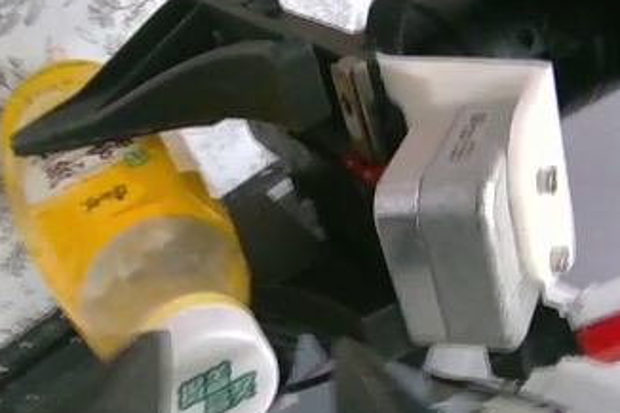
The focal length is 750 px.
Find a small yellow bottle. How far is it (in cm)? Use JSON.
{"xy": [128, 236], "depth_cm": 18.8}
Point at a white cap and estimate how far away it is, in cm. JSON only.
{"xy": [221, 391], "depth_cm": 16.1}
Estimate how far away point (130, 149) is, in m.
0.222
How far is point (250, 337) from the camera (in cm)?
15.9
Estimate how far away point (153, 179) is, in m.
0.207
